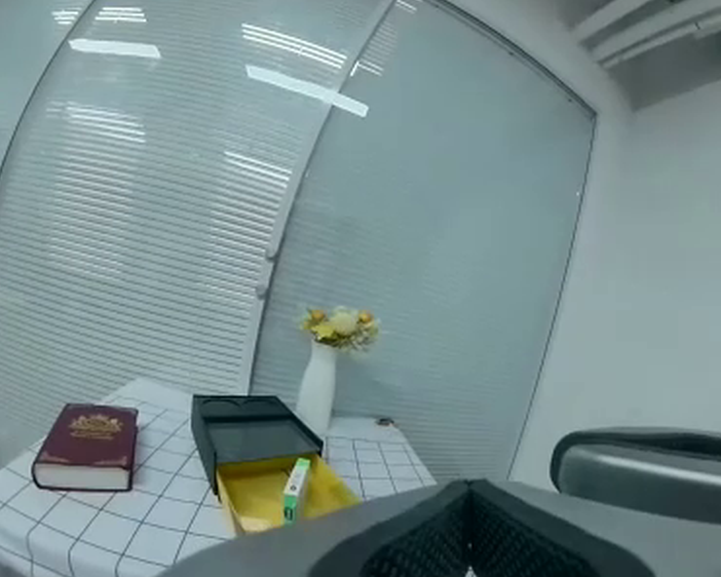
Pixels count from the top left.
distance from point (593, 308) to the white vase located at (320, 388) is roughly 109.0 cm
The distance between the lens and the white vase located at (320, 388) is 75.4 cm.
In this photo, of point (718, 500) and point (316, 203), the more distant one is point (316, 203).
